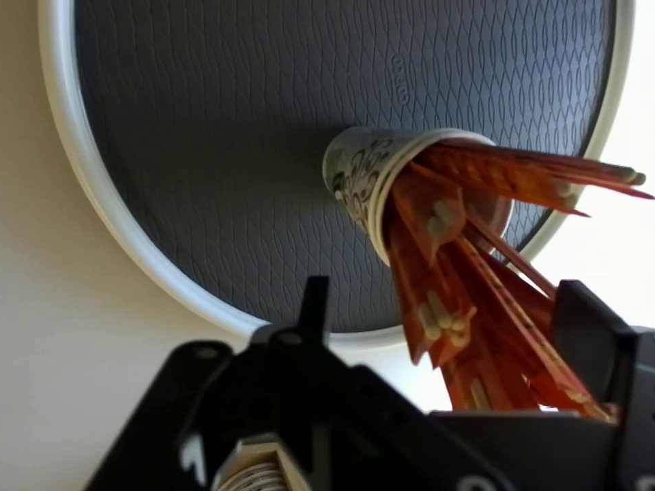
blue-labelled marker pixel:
No blue-labelled marker in view.
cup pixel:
x=359, y=171
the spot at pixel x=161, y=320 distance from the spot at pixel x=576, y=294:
32.0 centimetres.
